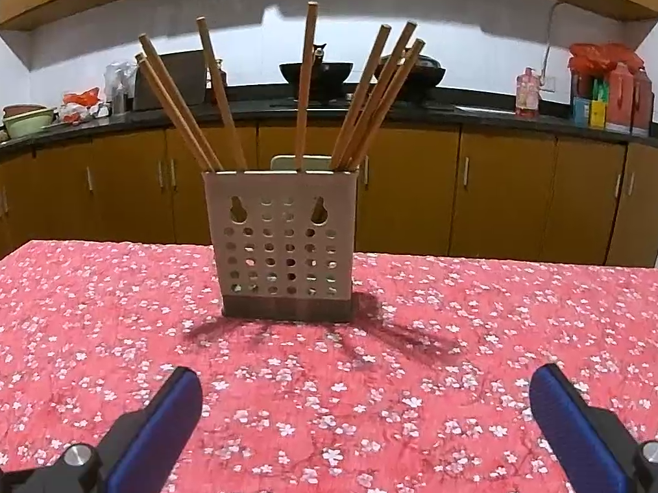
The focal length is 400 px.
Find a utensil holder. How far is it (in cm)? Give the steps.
Position in the image: (280, 228)
Edges: (213, 244), (353, 247)
Size in the image = √((353 − 213)² + (247 − 244)²) = 140 px
Real size ≈ 12.8 cm
Distance = focal length × real size / size in the image = 400 × 12.8 / 140 = 36.6 cm
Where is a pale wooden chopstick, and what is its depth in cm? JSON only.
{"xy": [366, 78], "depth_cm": 25.5}
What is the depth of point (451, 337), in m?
0.359
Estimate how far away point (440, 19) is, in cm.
172.8
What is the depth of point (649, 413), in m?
0.250
